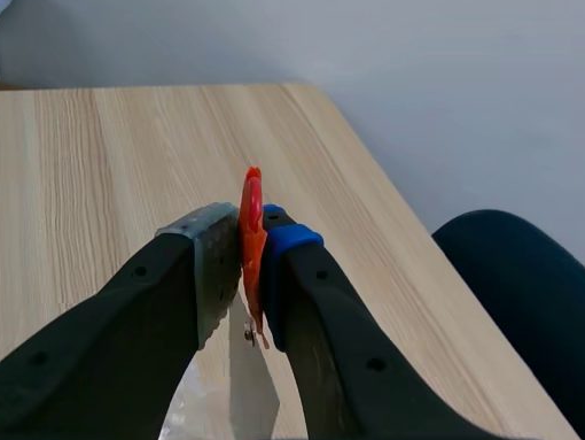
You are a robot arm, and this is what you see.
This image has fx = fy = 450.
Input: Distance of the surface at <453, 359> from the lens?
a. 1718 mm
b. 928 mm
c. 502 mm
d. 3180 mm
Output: c. 502 mm
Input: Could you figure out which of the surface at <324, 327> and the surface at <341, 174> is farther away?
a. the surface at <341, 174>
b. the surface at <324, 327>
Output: a. the surface at <341, 174>
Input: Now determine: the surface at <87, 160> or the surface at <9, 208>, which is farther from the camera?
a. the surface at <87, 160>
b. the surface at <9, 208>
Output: a. the surface at <87, 160>
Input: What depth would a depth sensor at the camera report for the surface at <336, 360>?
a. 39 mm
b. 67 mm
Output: b. 67 mm
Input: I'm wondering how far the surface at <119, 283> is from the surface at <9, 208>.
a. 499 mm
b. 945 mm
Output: a. 499 mm
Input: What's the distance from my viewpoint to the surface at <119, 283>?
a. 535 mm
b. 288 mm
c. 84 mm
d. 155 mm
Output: c. 84 mm
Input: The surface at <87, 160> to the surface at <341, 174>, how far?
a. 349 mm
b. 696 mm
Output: a. 349 mm
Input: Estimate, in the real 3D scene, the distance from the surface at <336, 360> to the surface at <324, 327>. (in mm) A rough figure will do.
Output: 8 mm
